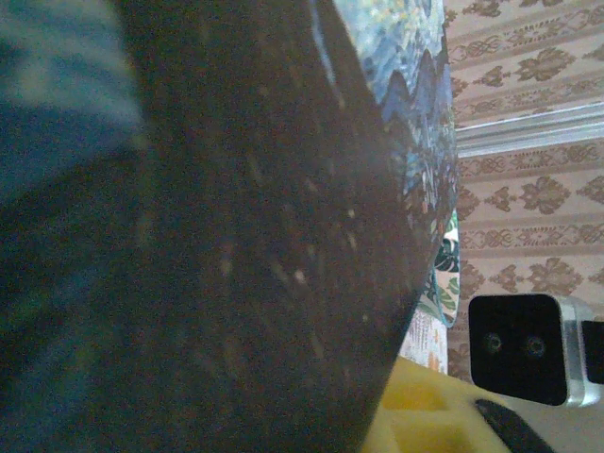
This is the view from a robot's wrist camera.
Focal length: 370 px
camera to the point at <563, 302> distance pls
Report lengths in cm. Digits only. 14.0
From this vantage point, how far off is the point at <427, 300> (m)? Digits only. 0.212
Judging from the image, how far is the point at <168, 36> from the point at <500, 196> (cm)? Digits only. 70.9
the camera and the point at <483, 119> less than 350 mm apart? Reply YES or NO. NO
